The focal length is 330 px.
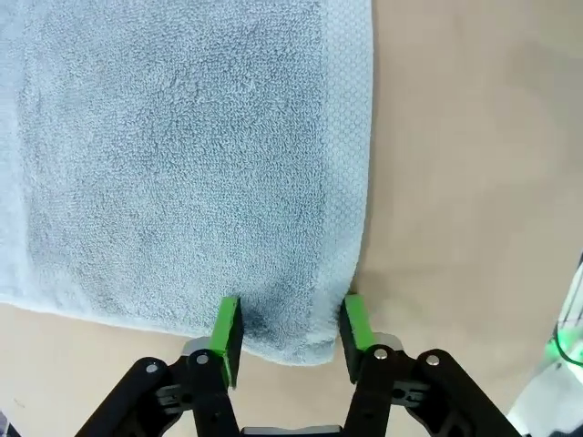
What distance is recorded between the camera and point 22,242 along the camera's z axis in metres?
0.16

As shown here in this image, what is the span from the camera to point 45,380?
216 mm

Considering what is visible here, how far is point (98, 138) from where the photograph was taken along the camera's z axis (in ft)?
0.44

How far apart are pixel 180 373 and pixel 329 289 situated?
7.8 cm

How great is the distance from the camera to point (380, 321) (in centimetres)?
15.5

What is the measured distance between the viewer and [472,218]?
13.2 cm

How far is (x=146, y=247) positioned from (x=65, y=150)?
2.62 inches

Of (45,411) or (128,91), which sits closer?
(128,91)

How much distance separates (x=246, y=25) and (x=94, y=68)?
0.07 m

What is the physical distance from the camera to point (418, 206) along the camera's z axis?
0.13 m

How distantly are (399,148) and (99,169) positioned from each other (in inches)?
5.36

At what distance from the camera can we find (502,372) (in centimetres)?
16.4

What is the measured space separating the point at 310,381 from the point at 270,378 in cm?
2.3

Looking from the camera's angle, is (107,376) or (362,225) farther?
(107,376)

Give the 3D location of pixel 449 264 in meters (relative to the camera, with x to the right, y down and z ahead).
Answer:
(0.074, 0.018, 0.141)

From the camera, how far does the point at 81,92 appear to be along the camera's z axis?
0.13m

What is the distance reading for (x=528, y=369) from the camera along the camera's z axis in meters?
0.16

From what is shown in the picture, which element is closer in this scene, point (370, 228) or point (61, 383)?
point (370, 228)

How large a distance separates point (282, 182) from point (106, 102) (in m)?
0.09

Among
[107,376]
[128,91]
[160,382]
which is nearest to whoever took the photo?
[160,382]

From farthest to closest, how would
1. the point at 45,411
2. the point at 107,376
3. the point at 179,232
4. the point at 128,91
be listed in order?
the point at 45,411 > the point at 107,376 > the point at 179,232 > the point at 128,91

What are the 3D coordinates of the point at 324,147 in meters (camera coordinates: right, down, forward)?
(0.014, -0.031, 0.129)

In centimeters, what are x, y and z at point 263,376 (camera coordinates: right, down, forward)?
(-1.5, 8.7, 17.6)
